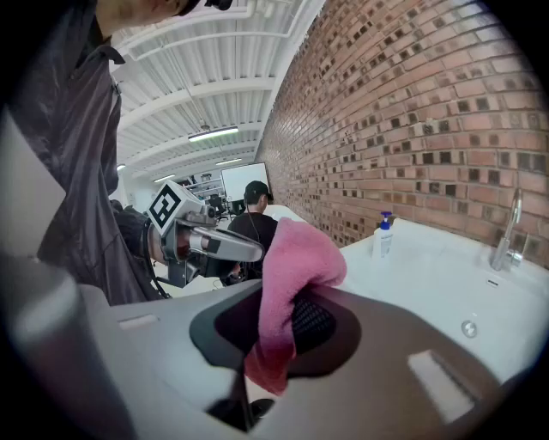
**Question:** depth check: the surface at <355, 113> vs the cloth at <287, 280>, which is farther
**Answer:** It would be the surface at <355, 113>.

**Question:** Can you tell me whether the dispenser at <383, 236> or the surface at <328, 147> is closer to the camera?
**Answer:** The dispenser at <383, 236>, I think.

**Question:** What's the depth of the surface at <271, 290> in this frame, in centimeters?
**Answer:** About 7.2 cm from the camera.

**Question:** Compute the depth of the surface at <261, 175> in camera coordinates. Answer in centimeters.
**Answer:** It's 374.5 cm away.

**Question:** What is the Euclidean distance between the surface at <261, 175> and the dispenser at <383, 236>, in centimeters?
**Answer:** The distance is about 372.3 cm.

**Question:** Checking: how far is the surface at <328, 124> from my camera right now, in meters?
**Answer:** Maybe 0.863 m.

